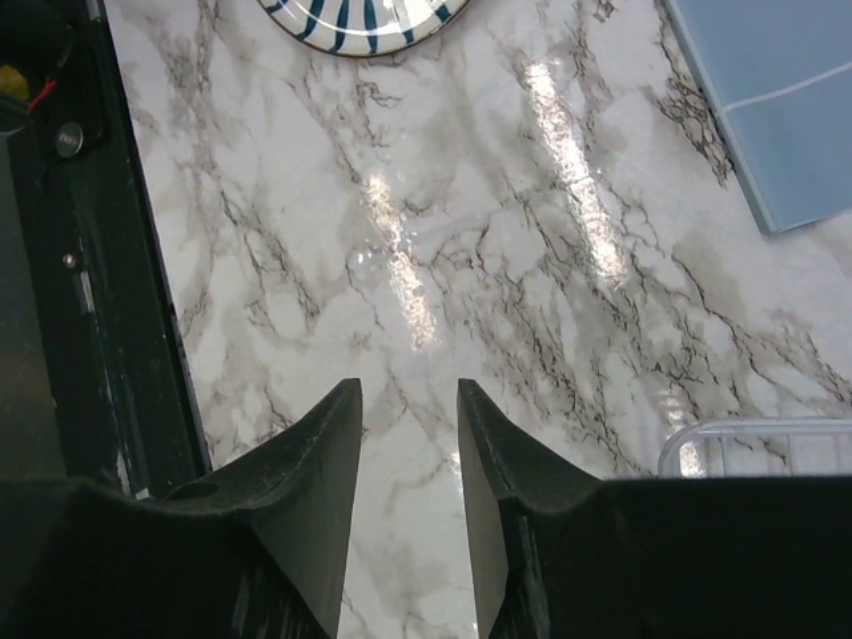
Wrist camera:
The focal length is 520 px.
(1) Lateral shift needed to align the end effector with the plate @ (341, 27)? Give it in meters.
Solution: 0.053 m left
(2) how far forward must the claw go to be level with the plate @ (341, 27)
Give it in meters.
Solution: Around 0.310 m
